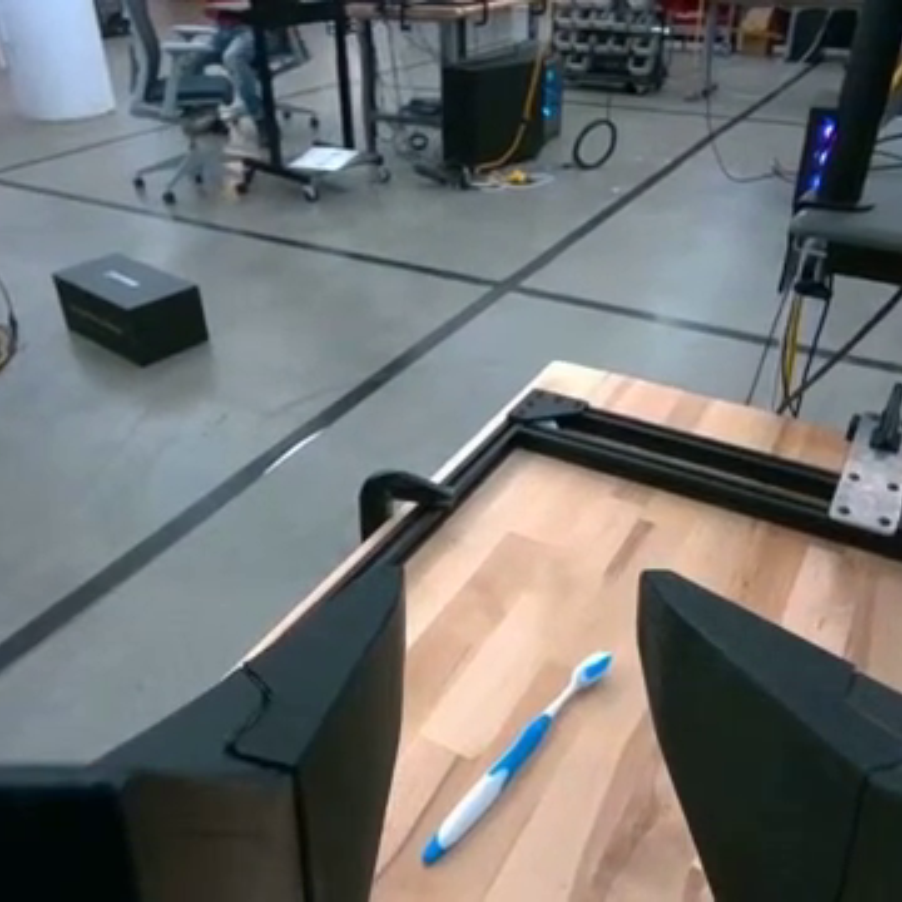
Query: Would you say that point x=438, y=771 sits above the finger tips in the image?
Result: Nope
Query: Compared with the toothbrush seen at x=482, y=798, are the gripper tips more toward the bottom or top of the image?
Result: Top
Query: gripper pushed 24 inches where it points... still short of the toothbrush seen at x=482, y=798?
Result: Nope
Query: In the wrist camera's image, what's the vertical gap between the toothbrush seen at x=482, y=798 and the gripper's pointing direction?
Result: Down 11 inches
